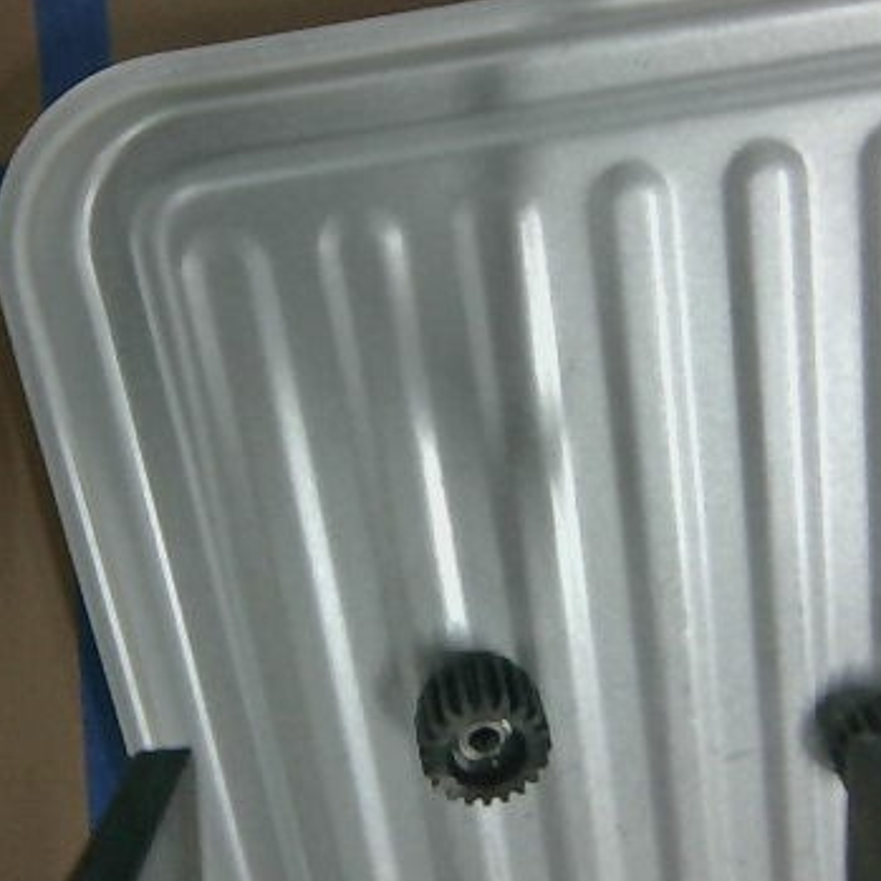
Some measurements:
The breadth of the small dark bearing gear at pixel column 478, row 720 is about 0.8 inches.
Measured in 3D, the distance from the small dark bearing gear at pixel column 478, row 720 to the ribbed silver tray at pixel column 718, row 342 is 2.8 inches.
